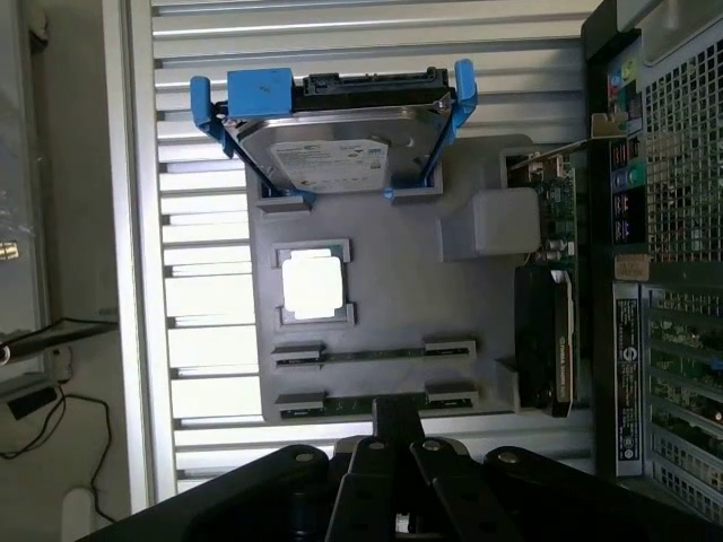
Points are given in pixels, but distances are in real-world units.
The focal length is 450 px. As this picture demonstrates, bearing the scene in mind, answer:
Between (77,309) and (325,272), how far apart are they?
1.108m

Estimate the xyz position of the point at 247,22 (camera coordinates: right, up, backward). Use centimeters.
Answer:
(-8.7, 19.7, -34.1)

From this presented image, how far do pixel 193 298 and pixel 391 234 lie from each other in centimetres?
16.0

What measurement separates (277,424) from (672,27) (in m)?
0.365

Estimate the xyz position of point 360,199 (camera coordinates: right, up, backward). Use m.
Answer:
(0.000, 0.057, -0.333)

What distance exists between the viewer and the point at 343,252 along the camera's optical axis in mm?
323

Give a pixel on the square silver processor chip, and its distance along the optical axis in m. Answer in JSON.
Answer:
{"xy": [311, 283], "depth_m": 0.321}

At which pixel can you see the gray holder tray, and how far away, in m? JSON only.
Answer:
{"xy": [384, 293], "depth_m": 0.334}

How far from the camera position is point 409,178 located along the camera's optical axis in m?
0.295

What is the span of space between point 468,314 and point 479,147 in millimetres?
126

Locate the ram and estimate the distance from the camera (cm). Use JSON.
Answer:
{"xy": [373, 355], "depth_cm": 33.2}

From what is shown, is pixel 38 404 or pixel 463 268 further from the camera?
pixel 38 404

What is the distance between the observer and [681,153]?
9.75 inches

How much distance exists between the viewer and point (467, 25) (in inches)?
13.36

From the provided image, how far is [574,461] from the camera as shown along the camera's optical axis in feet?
1.114

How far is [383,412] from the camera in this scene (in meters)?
0.138

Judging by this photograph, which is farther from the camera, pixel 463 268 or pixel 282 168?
pixel 463 268

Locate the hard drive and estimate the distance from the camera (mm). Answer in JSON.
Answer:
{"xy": [333, 157], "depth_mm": 239}

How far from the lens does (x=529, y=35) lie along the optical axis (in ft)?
1.109

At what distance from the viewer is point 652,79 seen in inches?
10.64

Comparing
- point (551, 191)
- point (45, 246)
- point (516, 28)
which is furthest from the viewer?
point (45, 246)
